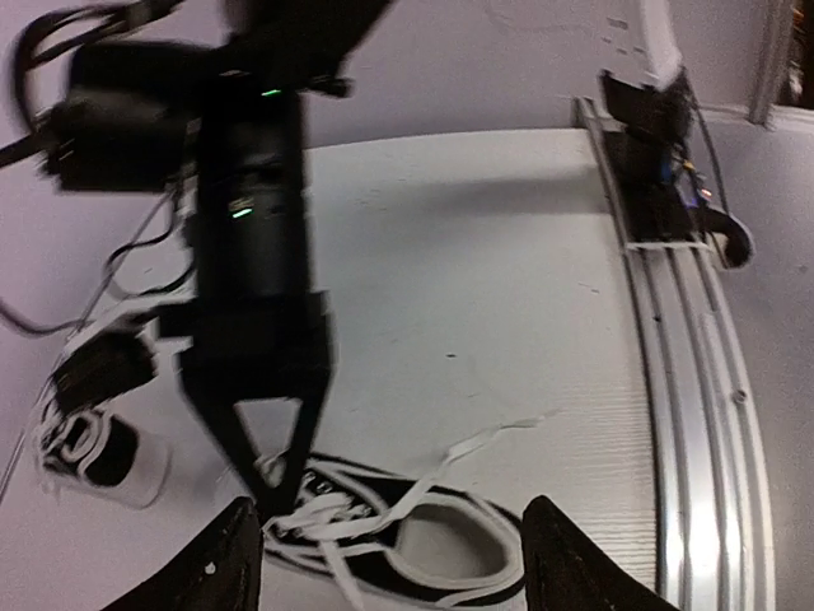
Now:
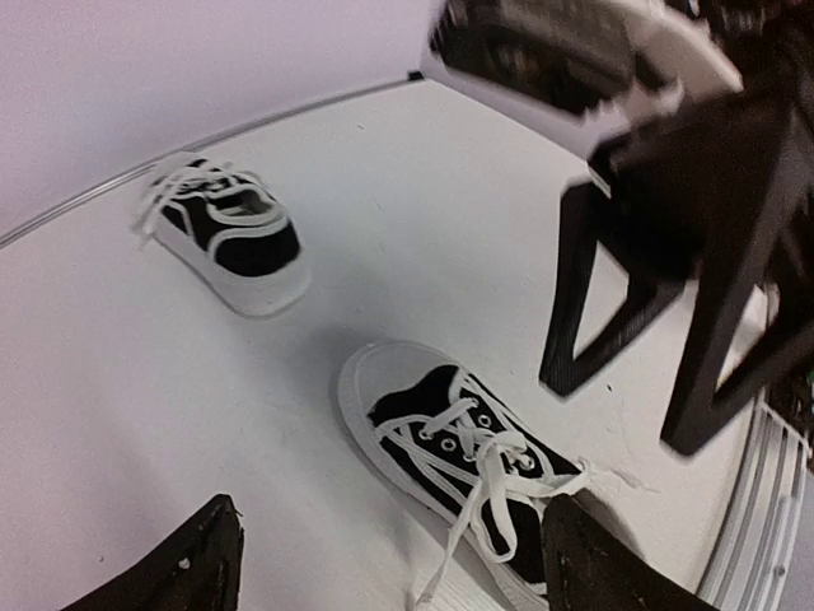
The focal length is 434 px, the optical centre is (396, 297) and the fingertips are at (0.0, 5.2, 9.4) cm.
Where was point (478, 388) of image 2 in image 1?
[310, 459]
